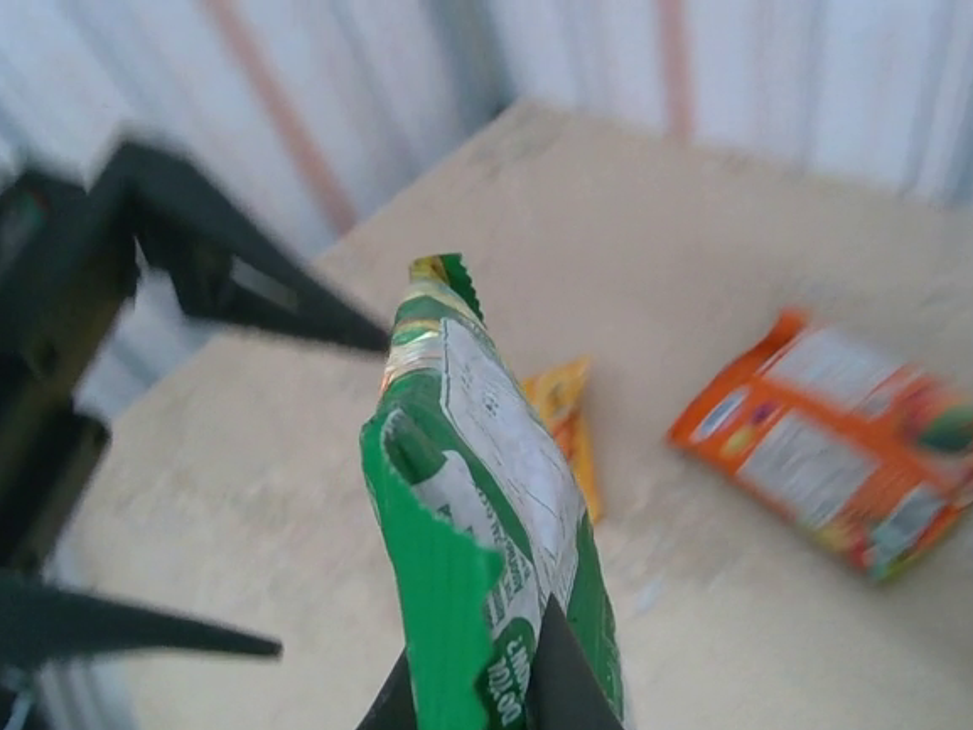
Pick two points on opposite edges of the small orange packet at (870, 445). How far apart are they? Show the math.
Real size ≈ 16.0 cm
Edges: (739, 357), (964, 509)
Size in the image = √((964 − 739)² + (509 − 357)²) = 272 px
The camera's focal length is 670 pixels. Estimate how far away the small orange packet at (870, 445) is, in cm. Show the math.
Distance = focal length × real size / size in the image = 670 × 16.0 / 272 = 39.4 cm
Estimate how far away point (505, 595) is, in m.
0.069
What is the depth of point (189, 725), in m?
0.448
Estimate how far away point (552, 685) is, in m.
0.068
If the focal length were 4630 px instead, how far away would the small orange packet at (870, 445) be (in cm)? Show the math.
Distance = focal length × real size / size in the image = 4630 × 16.0 / 272 = 272.4 cm
